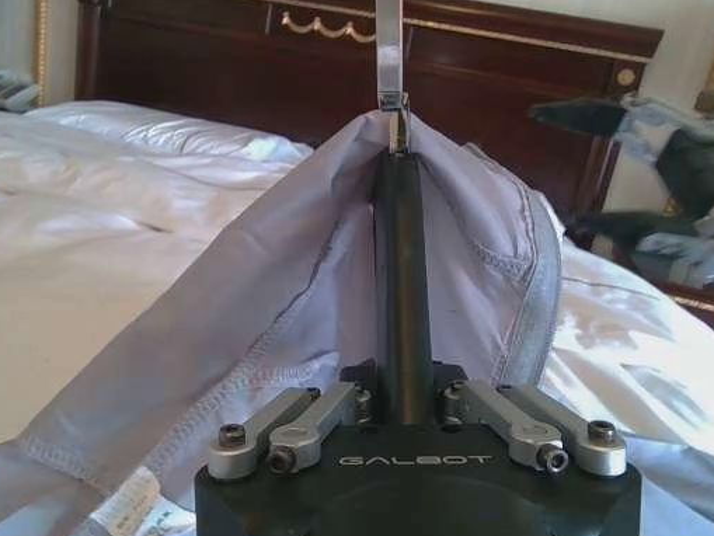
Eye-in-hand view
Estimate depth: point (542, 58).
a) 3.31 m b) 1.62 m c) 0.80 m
b)
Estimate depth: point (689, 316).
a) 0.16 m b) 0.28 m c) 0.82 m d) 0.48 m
c)
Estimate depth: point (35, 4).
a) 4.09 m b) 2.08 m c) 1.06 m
b)
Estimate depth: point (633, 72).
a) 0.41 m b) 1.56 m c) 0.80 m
b)
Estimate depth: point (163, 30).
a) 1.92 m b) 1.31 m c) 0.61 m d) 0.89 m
a)
